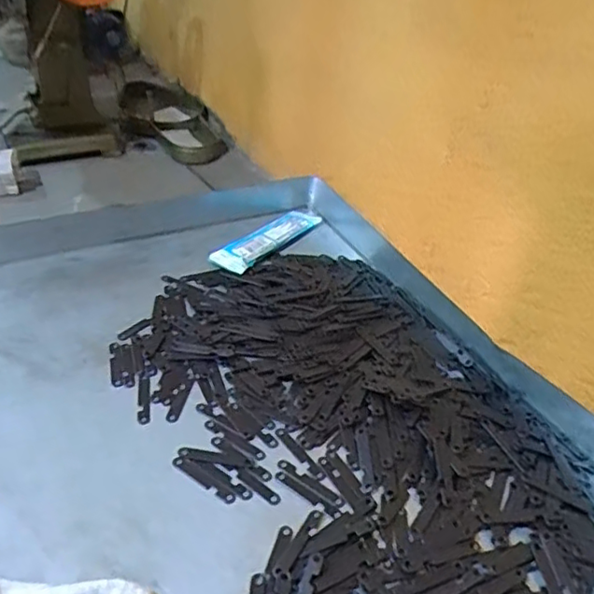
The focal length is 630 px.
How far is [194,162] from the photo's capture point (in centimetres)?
254.8

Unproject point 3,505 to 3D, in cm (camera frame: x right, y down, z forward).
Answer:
(-18.4, 13.1, 39.5)

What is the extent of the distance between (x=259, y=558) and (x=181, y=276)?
0.30 metres

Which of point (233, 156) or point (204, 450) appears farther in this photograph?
point (233, 156)

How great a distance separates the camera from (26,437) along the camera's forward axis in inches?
17.28

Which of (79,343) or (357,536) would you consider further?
(79,343)

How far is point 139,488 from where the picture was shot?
401 millimetres

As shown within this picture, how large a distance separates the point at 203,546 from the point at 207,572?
0.65 inches

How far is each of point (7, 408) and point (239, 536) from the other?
0.20 metres

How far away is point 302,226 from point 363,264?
0.09 metres

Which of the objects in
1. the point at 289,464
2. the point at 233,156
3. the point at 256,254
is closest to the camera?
the point at 289,464

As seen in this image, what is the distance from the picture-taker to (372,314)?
55.7 centimetres

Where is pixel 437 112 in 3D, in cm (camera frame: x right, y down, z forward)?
(37.8, -49.5, 168.8)

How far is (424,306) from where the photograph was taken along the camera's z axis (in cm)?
56.8

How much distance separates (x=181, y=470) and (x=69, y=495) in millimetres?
71

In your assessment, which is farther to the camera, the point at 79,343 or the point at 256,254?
the point at 256,254

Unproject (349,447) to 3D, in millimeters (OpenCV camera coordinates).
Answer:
(37, 105, 437)

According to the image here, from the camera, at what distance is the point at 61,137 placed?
240.2cm

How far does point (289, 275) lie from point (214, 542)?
0.29m

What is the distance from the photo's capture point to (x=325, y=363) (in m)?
0.50

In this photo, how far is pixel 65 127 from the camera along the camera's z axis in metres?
2.44

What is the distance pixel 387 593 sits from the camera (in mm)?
357

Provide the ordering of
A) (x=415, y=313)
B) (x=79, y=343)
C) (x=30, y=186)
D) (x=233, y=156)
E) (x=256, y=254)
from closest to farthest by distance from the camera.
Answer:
1. (x=79, y=343)
2. (x=415, y=313)
3. (x=256, y=254)
4. (x=30, y=186)
5. (x=233, y=156)
